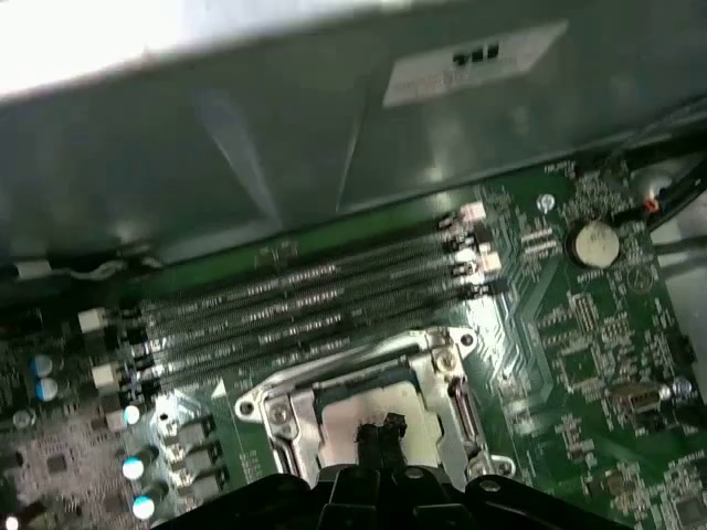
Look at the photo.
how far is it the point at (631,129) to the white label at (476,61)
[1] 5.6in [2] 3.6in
[1]
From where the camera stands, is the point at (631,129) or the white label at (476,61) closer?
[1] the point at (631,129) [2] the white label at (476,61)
[2]
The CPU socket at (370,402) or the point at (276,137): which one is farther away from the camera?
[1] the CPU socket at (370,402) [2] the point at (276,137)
[1]
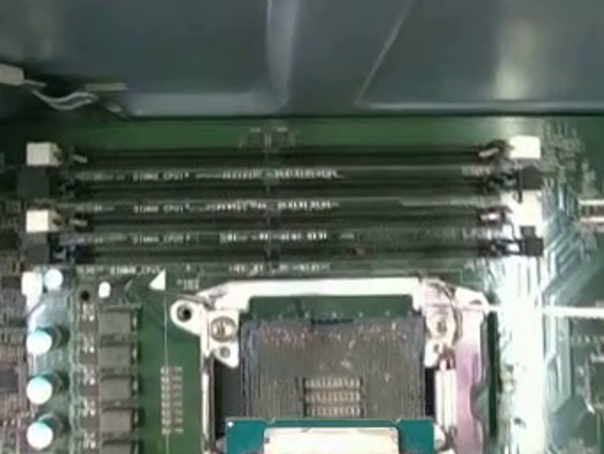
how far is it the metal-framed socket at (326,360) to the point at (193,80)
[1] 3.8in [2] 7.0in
[1]
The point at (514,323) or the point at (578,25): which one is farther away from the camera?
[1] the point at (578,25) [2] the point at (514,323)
[2]
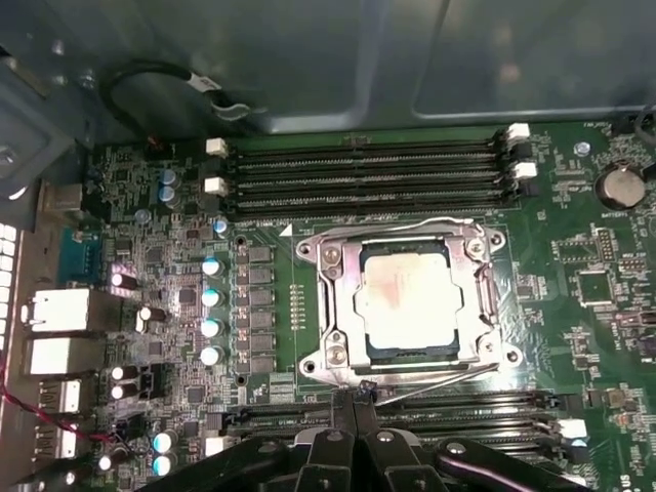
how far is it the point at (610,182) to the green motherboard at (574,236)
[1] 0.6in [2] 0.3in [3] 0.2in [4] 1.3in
[4]
